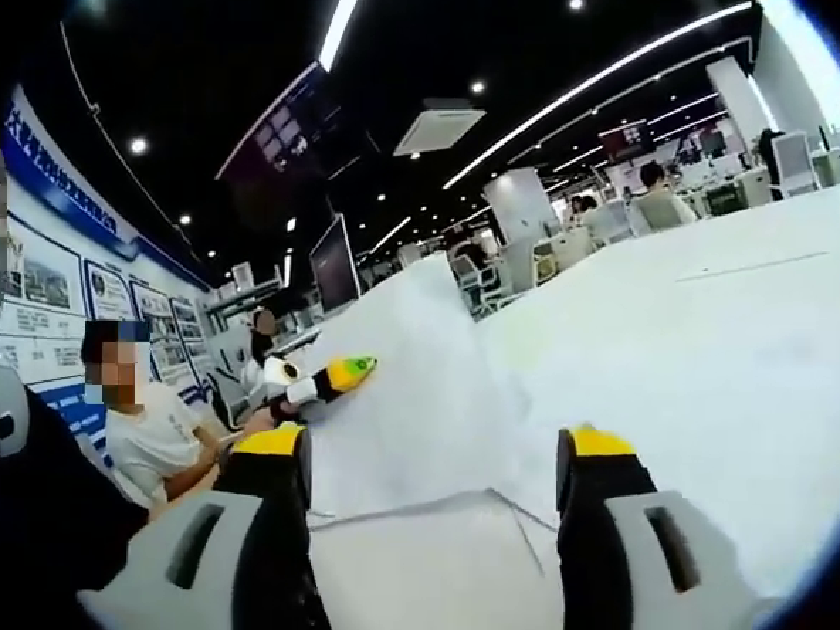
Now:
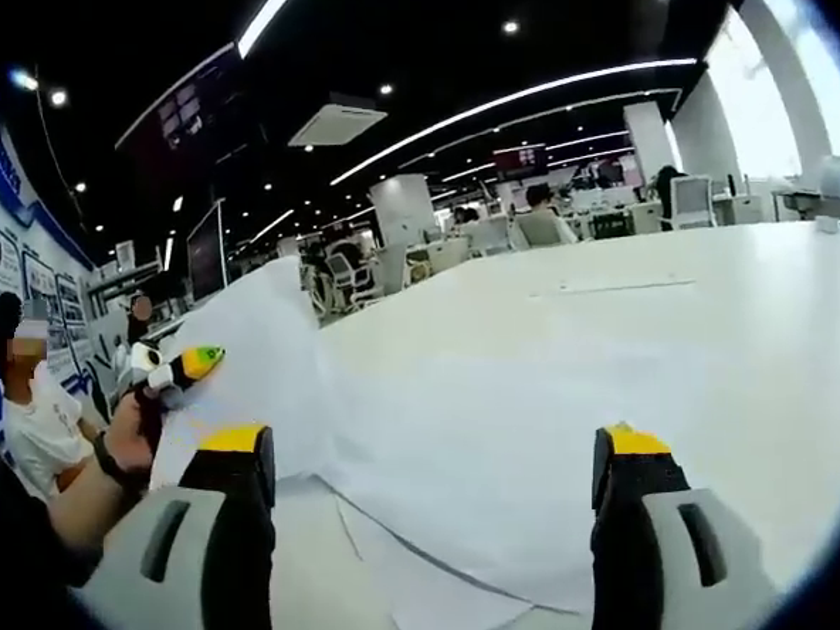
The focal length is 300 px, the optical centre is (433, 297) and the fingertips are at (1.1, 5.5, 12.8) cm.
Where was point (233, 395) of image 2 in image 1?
[388, 406]
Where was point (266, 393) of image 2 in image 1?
[426, 403]
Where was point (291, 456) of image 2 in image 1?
[465, 470]
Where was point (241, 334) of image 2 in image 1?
[393, 340]
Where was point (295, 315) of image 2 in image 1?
[452, 316]
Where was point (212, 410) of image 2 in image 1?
[364, 423]
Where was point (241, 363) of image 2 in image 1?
[396, 372]
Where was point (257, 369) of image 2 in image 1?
[416, 377]
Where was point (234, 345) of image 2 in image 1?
[384, 353]
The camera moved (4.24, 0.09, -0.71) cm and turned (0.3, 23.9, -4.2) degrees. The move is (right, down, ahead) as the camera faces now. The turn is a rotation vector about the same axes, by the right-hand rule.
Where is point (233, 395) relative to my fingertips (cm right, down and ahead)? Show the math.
In image 1: (388, 406)
Lens distortion: too large to triangulate
Estimated depth: about 22.0 cm
Right of the camera: about -18.4 cm
Down from the camera: about 9.0 cm
Offset = (right, down, depth) - fingertips = (-18.4, 9.0, 22.0) - (1.1, 5.5, 12.8) = (-19.5, 3.5, 9.2) cm
Would the fingertips close on that exact spot? no
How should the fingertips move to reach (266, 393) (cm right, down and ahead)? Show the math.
In image 1: (426, 403)
Lens distortion: too large to triangulate
Estimated depth: about 22.0 cm
Right of the camera: about -14.5 cm
Down from the camera: about 8.3 cm
Offset = (right, down, depth) - fingertips = (-14.5, 8.3, 22.0) - (1.1, 5.5, 12.8) = (-15.6, 2.8, 9.2) cm
Would the fingertips close on that exact spot? no
